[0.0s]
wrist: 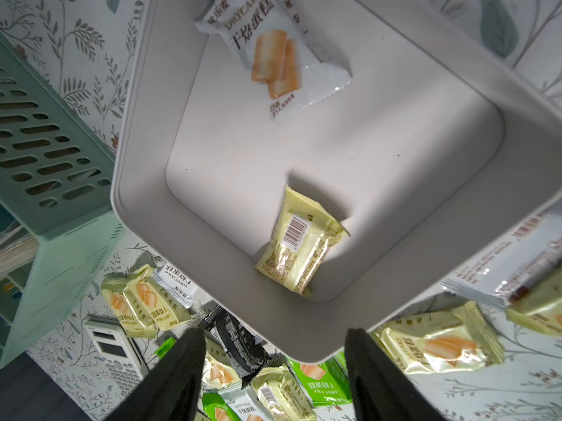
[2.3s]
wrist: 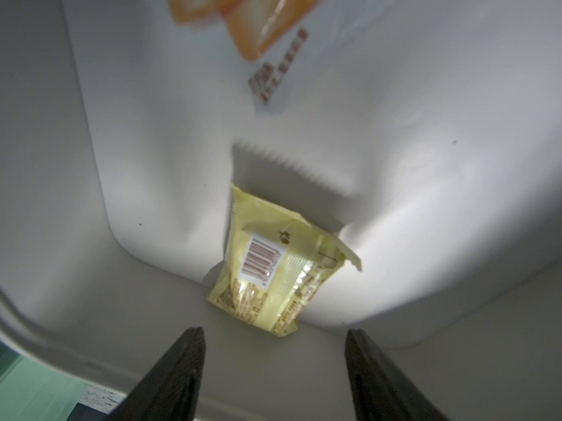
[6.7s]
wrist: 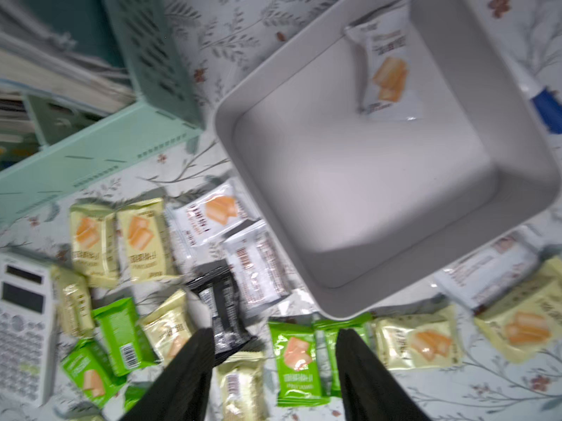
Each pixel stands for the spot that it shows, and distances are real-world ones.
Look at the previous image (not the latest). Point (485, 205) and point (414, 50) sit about 0.06 meters from each other.
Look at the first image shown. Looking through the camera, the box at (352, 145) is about 0.15 meters away.
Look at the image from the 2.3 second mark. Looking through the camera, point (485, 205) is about 0.08 meters away.
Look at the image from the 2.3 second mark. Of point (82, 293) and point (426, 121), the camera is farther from point (82, 293).
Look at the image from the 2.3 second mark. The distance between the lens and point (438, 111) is 0.07 meters.
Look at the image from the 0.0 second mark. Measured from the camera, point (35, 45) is 0.20 meters away.
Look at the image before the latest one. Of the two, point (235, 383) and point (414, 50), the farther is point (235, 383).
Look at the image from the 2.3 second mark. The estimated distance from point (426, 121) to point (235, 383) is 0.13 meters.
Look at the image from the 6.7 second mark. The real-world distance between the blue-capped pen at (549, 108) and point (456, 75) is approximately 0.08 meters.
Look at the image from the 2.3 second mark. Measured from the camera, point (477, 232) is 0.09 meters away.
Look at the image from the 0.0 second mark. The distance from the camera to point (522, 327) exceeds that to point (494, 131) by 0.04 meters.
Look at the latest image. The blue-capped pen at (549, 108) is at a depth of 0.19 meters.
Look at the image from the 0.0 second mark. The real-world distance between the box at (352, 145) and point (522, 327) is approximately 0.18 meters.
